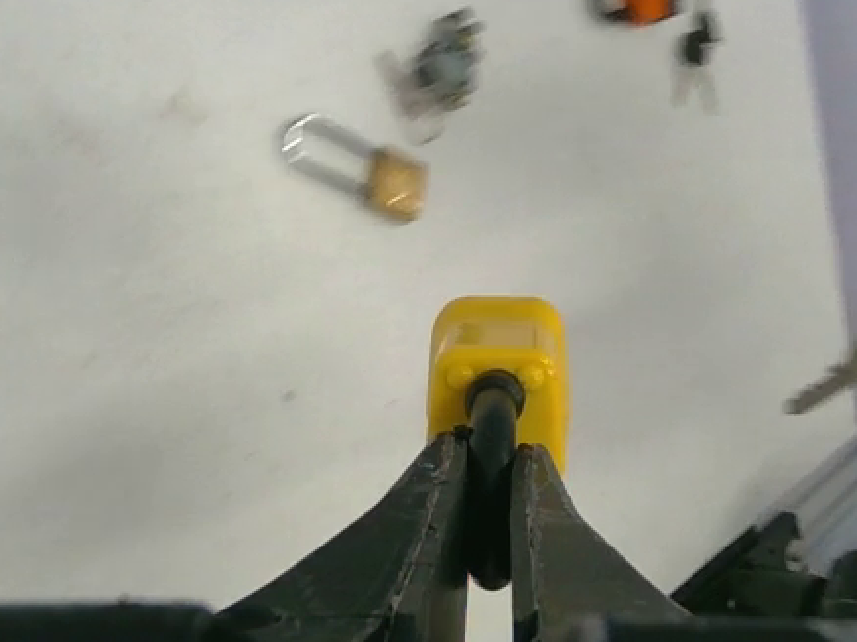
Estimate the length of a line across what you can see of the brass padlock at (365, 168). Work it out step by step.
Actual size ≈ 7.3 cm
Edge pixels: (288, 130), (425, 199)
Size in pixels = √((425 - 288)² + (199 - 130)²) = 153 px
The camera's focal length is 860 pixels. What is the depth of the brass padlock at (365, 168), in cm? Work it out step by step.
Distance = focal length · actual size / size in pixels = 860 · 7.3 / 153 = 41.0 cm
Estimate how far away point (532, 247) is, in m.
0.494
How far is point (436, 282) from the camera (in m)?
0.444
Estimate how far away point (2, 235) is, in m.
0.300
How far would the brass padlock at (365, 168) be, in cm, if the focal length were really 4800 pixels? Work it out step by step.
Distance = focal length · actual size / size in pixels = 4800 · 7.3 / 153 = 229.0 cm
